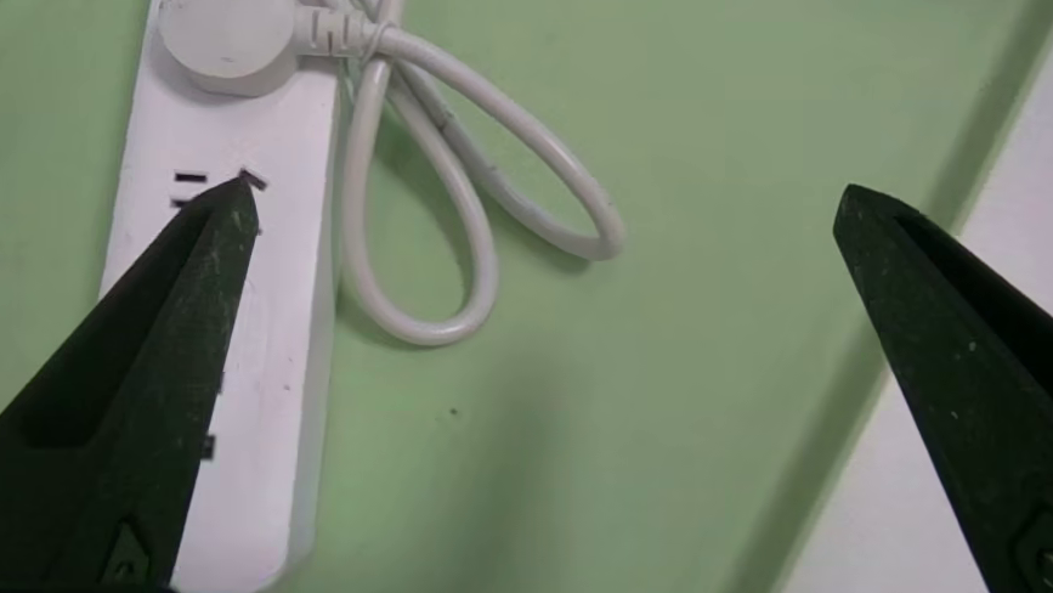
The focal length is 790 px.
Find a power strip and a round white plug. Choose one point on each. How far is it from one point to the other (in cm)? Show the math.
Power strip: pixel (203, 136), depth ≈ 18.5 cm
Round white plug: pixel (230, 3), depth ≈ 17.7 cm
Offset in the image plane ≈ 3.1 cm
Depth offset = 18.5 - 17.7 = 0.8 cm
Distance = sqrt(offset in the image plane^2 + depth offset^2) = sqrt(3.1^2 + 0.8^2) = 3.2 cm
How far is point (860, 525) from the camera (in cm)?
19.7
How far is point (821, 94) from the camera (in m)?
0.23
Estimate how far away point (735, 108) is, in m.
0.22
